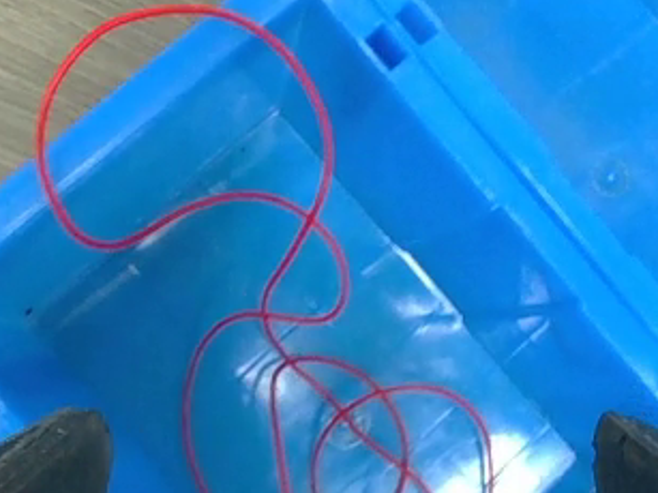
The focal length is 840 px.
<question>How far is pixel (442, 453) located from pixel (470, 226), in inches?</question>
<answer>About 4.5 inches</answer>
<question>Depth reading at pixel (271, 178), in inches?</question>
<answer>About 13.1 inches</answer>
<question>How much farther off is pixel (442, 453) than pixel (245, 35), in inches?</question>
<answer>About 4.1 inches</answer>
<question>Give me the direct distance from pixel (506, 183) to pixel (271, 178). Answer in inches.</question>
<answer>About 4.8 inches</answer>
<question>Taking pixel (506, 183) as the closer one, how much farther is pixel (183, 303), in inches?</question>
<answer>About 3.6 inches</answer>
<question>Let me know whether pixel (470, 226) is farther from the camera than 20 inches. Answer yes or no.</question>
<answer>No</answer>
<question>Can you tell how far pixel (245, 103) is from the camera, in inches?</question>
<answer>About 11.5 inches</answer>
